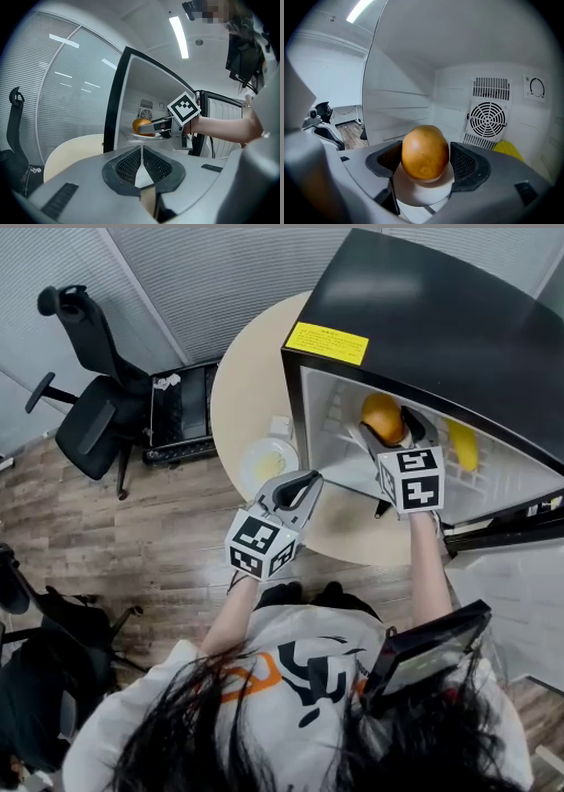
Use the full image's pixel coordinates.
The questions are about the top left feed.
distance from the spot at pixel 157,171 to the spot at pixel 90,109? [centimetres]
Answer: 112 cm
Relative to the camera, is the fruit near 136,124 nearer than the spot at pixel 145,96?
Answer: yes
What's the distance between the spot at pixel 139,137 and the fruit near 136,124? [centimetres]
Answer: 5 cm
